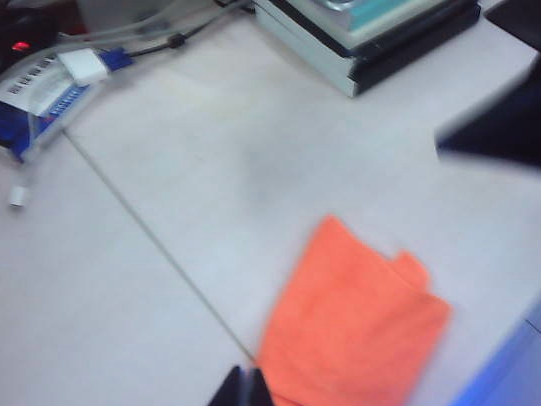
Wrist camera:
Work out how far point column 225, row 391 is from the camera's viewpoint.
8.8 cm.
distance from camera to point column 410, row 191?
53.8 cm.
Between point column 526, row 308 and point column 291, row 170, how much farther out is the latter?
8.4 cm.
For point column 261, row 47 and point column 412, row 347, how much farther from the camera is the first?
23.6 cm.
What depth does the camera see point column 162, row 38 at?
64.4 cm.
